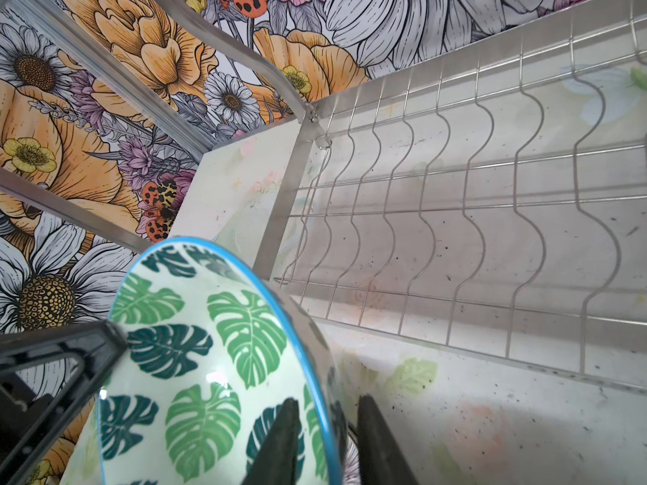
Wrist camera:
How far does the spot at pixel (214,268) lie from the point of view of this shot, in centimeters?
10.3 centimeters
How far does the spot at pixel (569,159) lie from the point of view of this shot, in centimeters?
25.0 centimeters
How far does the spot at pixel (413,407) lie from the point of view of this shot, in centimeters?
23.4 centimeters
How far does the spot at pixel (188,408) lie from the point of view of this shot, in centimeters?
13.2 centimeters
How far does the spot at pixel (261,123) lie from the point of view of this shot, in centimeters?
65.6 centimeters
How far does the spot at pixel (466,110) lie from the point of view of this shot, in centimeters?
33.3 centimeters
